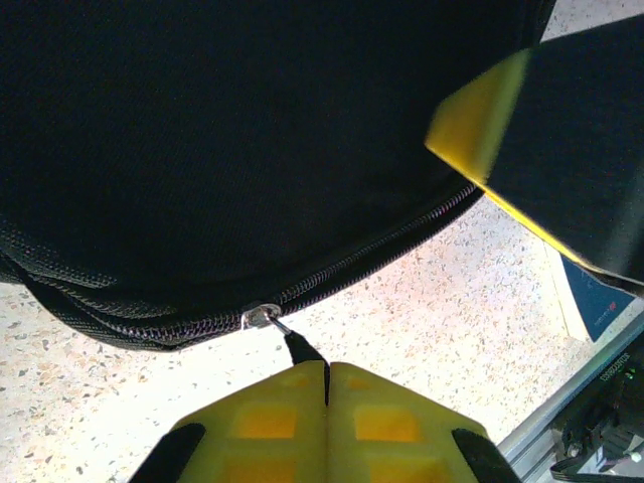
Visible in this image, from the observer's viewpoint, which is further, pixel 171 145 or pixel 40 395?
pixel 40 395

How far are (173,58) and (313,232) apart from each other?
79 millimetres

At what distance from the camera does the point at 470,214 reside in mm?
268

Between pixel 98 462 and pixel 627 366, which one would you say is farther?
pixel 627 366

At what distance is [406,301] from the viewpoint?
251 millimetres

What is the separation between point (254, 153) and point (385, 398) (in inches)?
4.12

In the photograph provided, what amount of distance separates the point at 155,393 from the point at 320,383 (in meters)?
0.141

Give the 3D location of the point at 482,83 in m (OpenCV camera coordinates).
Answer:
(0.043, -0.042, 0.105)

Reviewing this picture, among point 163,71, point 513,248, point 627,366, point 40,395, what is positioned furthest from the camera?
point 627,366

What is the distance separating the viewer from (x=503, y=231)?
0.286 meters

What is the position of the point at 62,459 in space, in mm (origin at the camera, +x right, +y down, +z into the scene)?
(-115, 97, 172)

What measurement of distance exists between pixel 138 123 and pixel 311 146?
0.064m

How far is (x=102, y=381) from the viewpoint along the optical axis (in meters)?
0.174

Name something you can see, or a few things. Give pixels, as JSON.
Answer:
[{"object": "zipper", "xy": [382, 257]}]

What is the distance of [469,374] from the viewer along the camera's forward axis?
0.293 meters

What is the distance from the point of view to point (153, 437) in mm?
189

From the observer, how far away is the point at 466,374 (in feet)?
0.956

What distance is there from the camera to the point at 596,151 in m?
0.085
